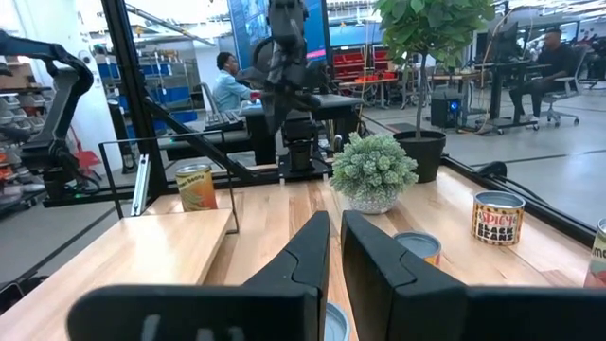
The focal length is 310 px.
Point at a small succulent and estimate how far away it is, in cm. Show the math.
Position in the image: (373, 167)
Edge pixels: (332, 164), (413, 169)
Size in pixels = sqrt((413 - 332)**2 + (169 - 164)**2) = 81 px
Physical size ~ 13.6 cm
Depth = focal length * physical size / size in pixels = 310 * 13.6 / 81 = 52.0 cm
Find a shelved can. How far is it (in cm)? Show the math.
Position in the image: (419, 242)
Edge pixels: (403, 232), (439, 255)
Size in pixels = sqrt((439 - 403)**2 + (255 - 232)**2) = 43 px
Physical size ~ 5.8 cm
Depth = focal length * physical size / size in pixels = 310 * 5.8 / 43 = 41.8 cm
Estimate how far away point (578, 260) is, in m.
0.385
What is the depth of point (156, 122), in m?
0.749
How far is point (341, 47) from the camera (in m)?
4.157
